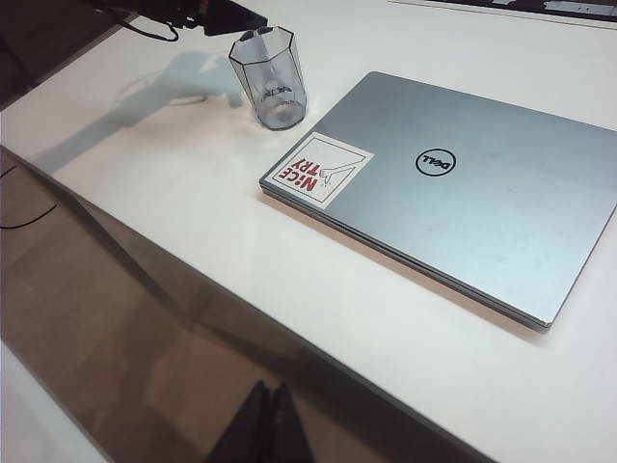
Would moving the laptop at pixel (489, 195) rightward in the camera view bring it horizontally closer to the white sticker at pixel (322, 166)?

No

Looking through the camera, which side of the white sticker at pixel (322, 166) does the small round logo at pixel (436, 163) not sit on, left or right?

Left

To blur out the laptop at pixel (489, 195) for privacy, which half of the image can stay sharp, left or right?

Left

